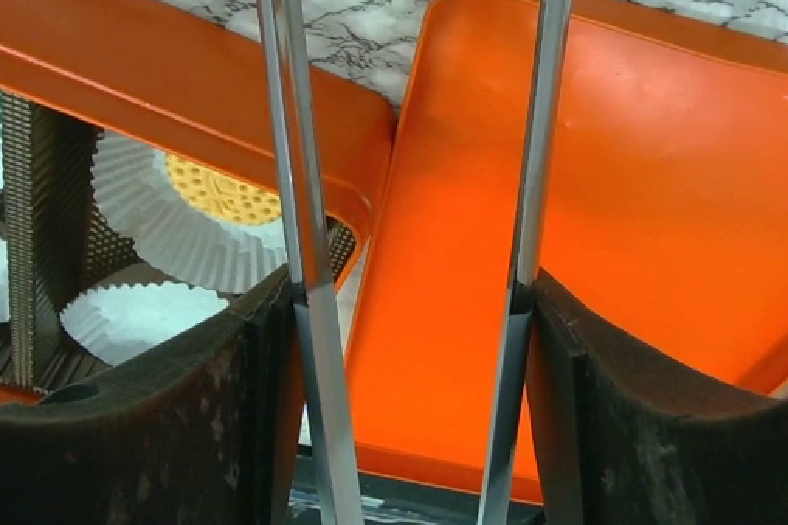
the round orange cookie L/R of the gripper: left
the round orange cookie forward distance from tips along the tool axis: 6.7 centimeters
